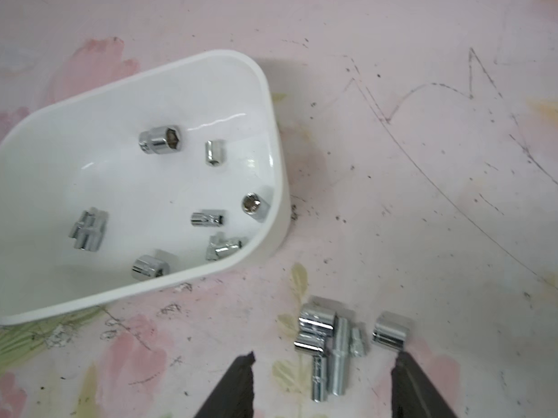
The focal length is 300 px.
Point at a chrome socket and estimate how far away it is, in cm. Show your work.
Location: (162, 139)
Opposite edges: (139, 144), (180, 137)
Apparent span = √((180 − 139)² + (144 − 137)²) = 42 px
Physical span ≈ 3.7 cm
Distance = focal length × physical span ÷ apparent span = 300 × 3.7 ÷ 42 = 26.4 cm
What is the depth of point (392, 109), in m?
0.27
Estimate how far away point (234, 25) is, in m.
0.34
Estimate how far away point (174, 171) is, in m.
0.29
